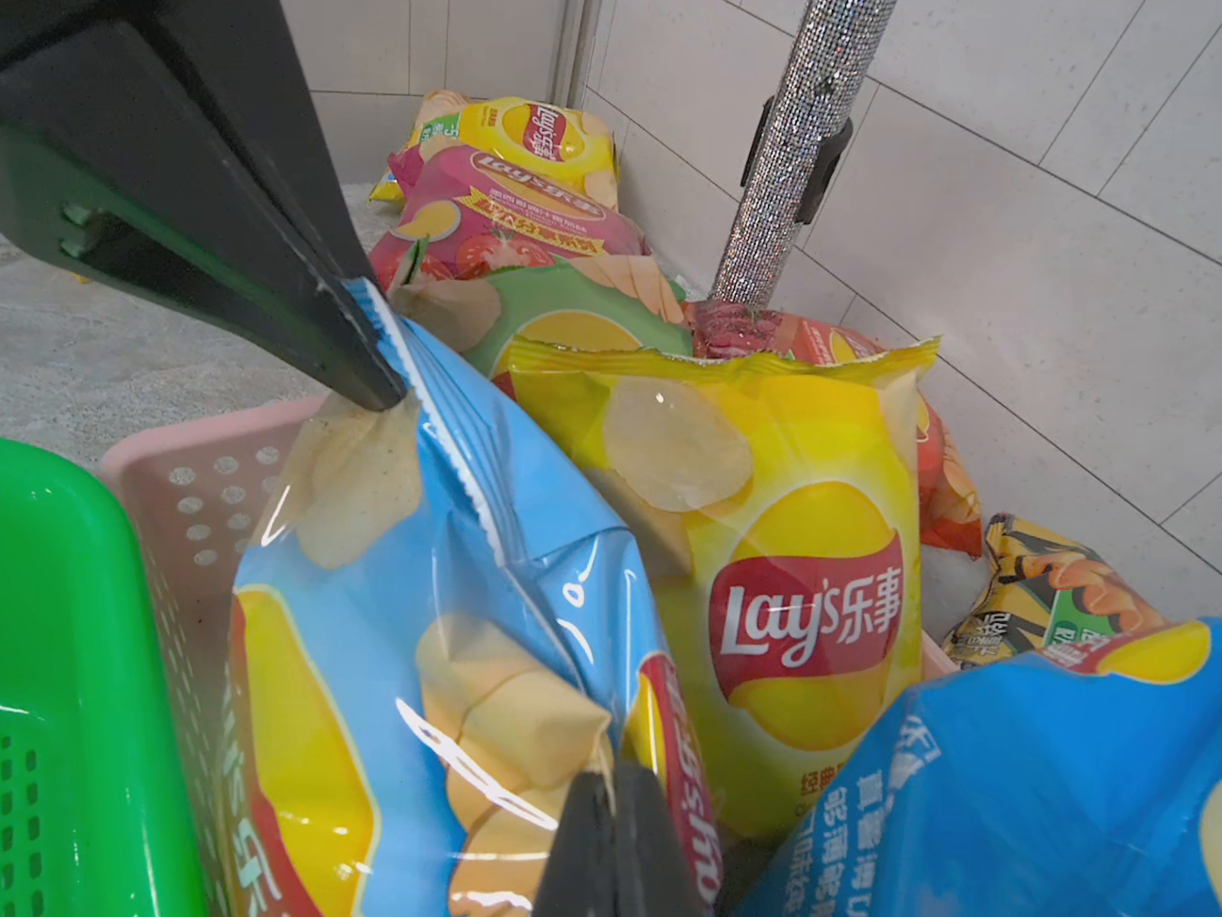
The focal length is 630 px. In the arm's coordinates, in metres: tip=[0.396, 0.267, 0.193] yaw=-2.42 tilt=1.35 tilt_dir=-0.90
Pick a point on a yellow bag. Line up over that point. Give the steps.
Yellow bag: at (747, 459)
Spot straight below the gripper: (615, 797)
Error right in the image ≈ 0.039 m
Error up in the image ≈ 0.090 m
Image right, in the arm's axes = (cos(yaw), sin(yaw)) = (cos(-2.42), sin(-2.42)) = (-0.751, -0.661)
Image up, in the arm's axes = (-sin(yaw), cos(yaw)) = (0.661, -0.751)
Move = error right * image right + error up * image up = 0.039 * (-0.751, -0.661) + 0.090 * (0.661, -0.751) = (0.030, -0.093) m
Target = tip + move = (0.396, 0.267) + (0.030, -0.093) = (0.426, 0.174) m
Distance to move = sqrt(0.030^2 + (-0.093)^2) = 0.098 m
Already lined up (within 0.02 m)? 0.098 >= 0.02, so no
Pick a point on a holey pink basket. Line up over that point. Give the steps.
Holey pink basket: at (194, 475)
Spot straight below the gripper: (615, 797)
Error right in the image ≈ -0.145 m
Error up in the image ≈ 0.140 m
Image right, in the arm's axes = (cos(yaw), sin(yaw)) = (cos(-2.42), sin(-2.42)) = (-0.751, -0.661)
Image up, in the arm's axes = (-sin(yaw), cos(yaw)) = (0.661, -0.751)
Move = error right * image right + error up * image up = -0.145 * (-0.751, -0.661) + 0.140 * (0.661, -0.751) = (0.201, -0.009) m
Target = tip + move = (0.396, 0.267) + (0.201, -0.009) = (0.597, 0.258) m
Distance to move = sqrt(0.201^2 + (-0.009)^2) = 0.201 m
Already lined up (within 0.02 m)? 0.201 >= 0.02, so no
